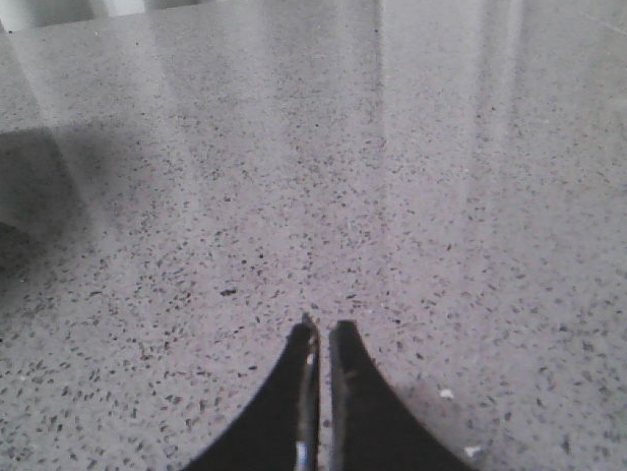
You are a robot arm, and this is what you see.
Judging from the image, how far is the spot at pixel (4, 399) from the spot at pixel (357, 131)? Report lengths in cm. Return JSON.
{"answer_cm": 21.0}
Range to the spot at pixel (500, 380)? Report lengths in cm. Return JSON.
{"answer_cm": 15.2}
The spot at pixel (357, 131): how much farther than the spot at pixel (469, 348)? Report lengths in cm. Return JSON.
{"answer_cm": 12.7}
